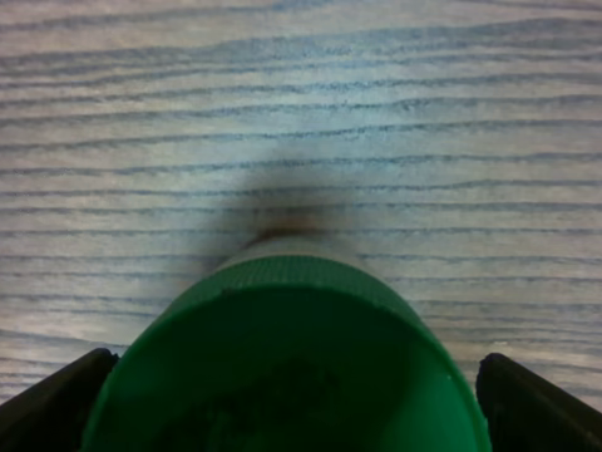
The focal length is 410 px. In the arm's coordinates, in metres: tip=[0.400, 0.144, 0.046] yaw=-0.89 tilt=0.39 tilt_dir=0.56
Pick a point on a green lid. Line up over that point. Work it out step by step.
Green lid: pixel (289, 362)
Where the gripper would land: (307, 373)
Error right in the picture ≈ -0.004 m
Error up in the picture ≈ 0.016 m
Picture right, in the arm's axes = (cos(yaw), sin(yaw)) = (cos(-0.89), sin(-0.89)) = (0.629, -0.777)
Picture up, in the arm's axes = (-sin(yaw), cos(yaw)) = (0.777, 0.629)
Move = error right * picture right + error up * picture up = -0.004 * (0.629, -0.777) + 0.016 * (0.777, 0.629) = (0.010, 0.013) m
New position = tip + move = (0.400, 0.144) + (0.010, 0.013) = (0.410, 0.157) m
Length of the move = sqrt(0.010^2 + 0.013^2) = 0.016 m
Already lined up (within 0.02 m)? 0.016 < 0.02, so yes
